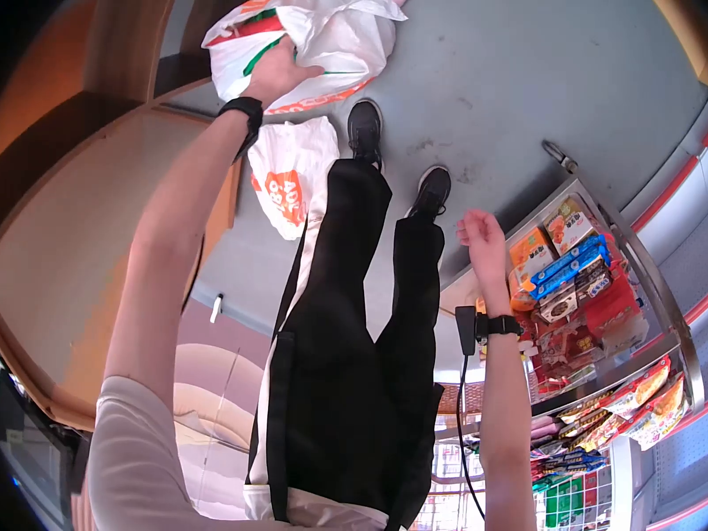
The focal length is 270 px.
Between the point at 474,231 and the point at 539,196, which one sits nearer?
the point at 474,231

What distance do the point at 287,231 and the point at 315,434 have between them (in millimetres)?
765

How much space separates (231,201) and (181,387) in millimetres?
1166

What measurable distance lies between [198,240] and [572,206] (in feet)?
2.633

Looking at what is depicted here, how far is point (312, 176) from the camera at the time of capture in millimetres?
784

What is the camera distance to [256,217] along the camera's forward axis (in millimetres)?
1139

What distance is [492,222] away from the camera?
39.3 cm

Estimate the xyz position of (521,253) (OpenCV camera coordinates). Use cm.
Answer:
(48.8, -3.9, 68.8)

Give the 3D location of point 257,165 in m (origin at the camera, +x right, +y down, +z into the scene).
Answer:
(-0.292, -0.299, 0.738)

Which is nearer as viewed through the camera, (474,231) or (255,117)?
(255,117)

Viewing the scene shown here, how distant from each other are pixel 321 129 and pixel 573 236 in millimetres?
734

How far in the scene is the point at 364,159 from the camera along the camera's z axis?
68.8 centimetres

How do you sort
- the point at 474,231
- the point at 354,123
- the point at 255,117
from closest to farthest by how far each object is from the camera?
the point at 255,117, the point at 474,231, the point at 354,123

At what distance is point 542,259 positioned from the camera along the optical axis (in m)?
0.600

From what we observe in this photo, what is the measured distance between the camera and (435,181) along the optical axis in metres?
0.780

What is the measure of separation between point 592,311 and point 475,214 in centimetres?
46.2

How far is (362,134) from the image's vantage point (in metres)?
0.684

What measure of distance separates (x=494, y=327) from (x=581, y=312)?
0.525 metres

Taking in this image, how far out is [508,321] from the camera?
333 millimetres

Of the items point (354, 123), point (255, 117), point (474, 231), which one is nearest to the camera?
point (255, 117)

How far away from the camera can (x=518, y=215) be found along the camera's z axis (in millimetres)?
857

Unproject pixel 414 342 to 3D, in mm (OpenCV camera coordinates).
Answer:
(110, 141, 477)
